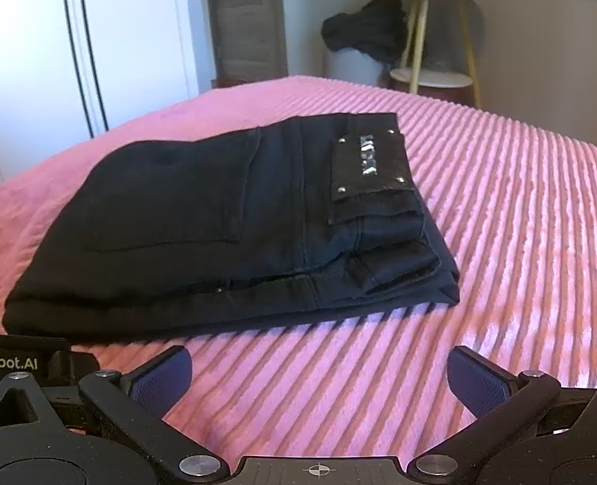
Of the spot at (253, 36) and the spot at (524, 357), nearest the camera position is the spot at (524, 357).
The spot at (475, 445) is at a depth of 2.4 inches.
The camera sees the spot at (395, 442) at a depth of 7.1 inches.
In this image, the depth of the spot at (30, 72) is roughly 41.5 inches.
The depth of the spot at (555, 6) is 51.2 inches.
